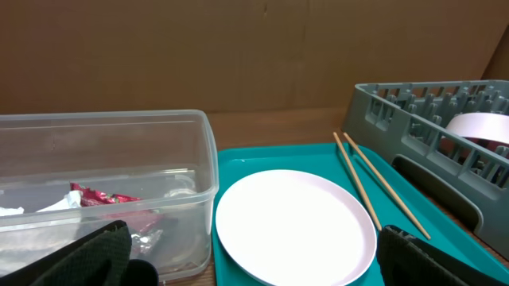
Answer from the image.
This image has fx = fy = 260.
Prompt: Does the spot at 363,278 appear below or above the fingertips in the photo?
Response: below

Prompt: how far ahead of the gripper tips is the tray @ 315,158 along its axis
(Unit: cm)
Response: roughly 33.4 cm

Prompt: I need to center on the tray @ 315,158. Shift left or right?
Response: right

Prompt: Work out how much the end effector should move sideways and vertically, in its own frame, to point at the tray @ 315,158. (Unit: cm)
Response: right 10.7 cm, down 15.5 cm

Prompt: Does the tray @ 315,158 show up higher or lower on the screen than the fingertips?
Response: higher

